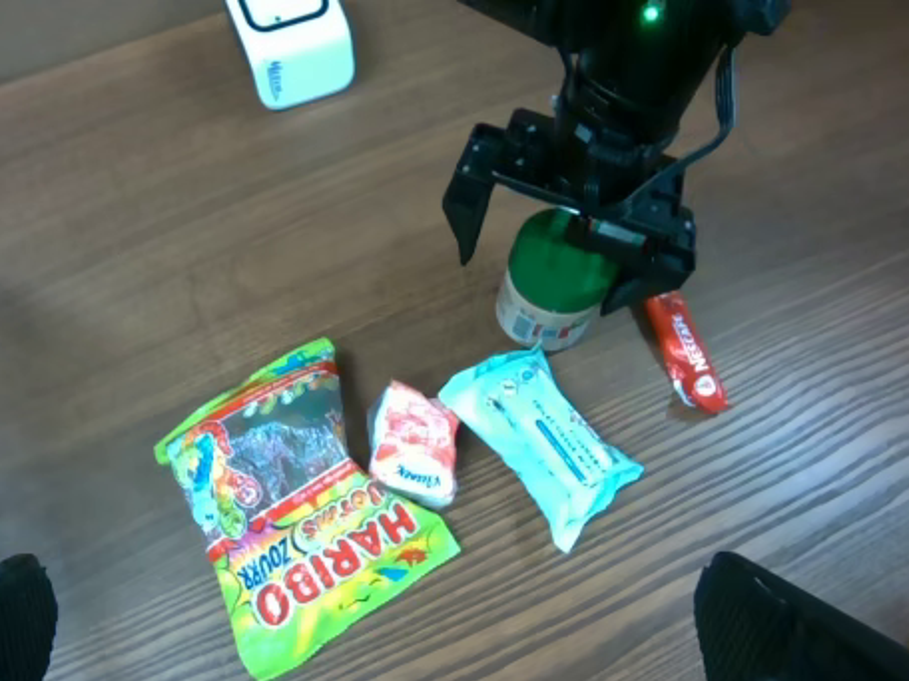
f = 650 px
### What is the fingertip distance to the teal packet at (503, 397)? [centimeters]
32.6 centimeters

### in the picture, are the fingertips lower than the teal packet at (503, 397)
yes

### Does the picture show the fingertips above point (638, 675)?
yes

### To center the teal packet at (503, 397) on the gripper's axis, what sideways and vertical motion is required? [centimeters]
right 7.9 centimeters; down 13.0 centimeters

